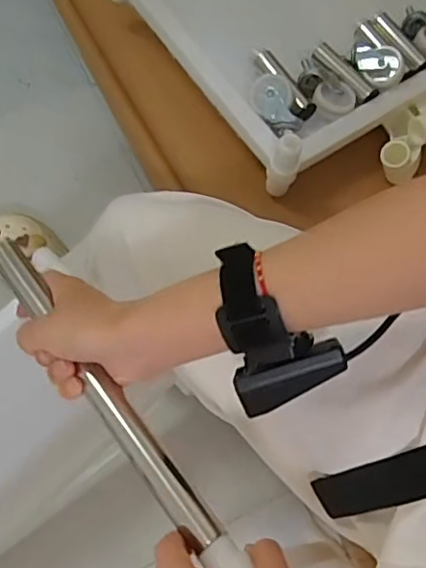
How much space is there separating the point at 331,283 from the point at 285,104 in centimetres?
27.2

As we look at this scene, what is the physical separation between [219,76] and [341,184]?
15.4 centimetres

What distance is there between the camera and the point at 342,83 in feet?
1.81

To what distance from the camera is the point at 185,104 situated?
1.970ft

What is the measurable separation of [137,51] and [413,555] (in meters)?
0.55

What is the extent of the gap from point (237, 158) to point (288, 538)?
49.7cm

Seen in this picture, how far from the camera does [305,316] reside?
1.051 feet

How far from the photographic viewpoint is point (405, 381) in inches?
15.26

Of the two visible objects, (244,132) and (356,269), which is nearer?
(356,269)

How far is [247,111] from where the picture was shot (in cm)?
52.8

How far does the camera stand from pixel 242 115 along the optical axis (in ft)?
1.74

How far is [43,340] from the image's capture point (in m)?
0.38

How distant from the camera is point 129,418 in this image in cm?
36.8

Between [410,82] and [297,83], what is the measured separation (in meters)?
0.11

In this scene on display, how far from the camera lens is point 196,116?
0.60 metres

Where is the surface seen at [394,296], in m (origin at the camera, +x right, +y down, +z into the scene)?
(0.095, 0.006, 0.298)

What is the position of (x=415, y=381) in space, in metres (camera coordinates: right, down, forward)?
(0.138, 0.065, 0.386)

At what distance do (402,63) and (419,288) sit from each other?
0.35 m

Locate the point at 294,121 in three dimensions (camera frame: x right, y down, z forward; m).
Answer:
(0.076, -0.147, 0.523)
